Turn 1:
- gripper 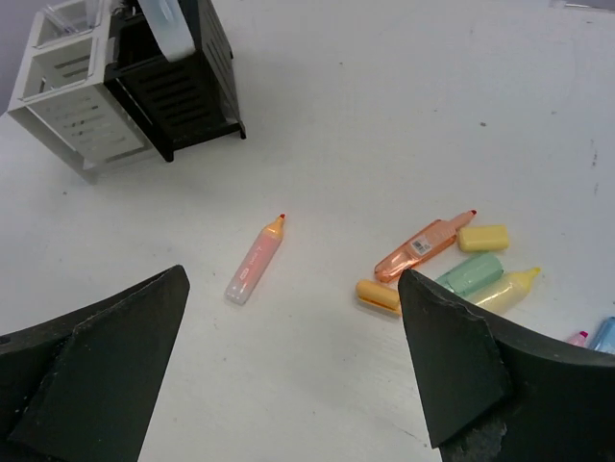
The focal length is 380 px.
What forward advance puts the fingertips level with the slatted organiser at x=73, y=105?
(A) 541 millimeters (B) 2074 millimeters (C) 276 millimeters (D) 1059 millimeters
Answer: C
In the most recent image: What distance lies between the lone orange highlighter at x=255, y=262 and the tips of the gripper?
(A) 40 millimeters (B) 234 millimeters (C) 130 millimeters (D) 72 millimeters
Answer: B
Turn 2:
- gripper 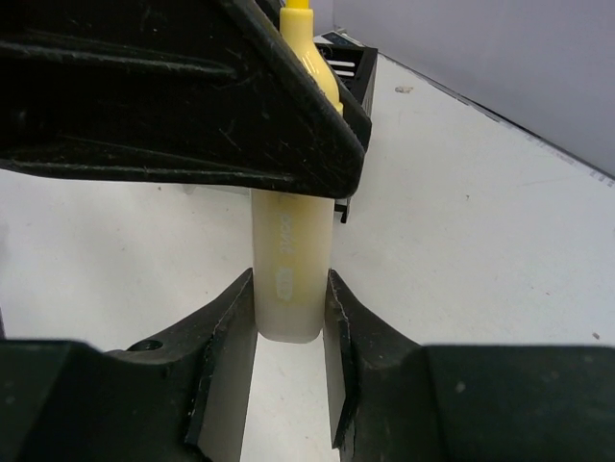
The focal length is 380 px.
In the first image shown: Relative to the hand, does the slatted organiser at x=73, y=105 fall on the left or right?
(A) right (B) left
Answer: B
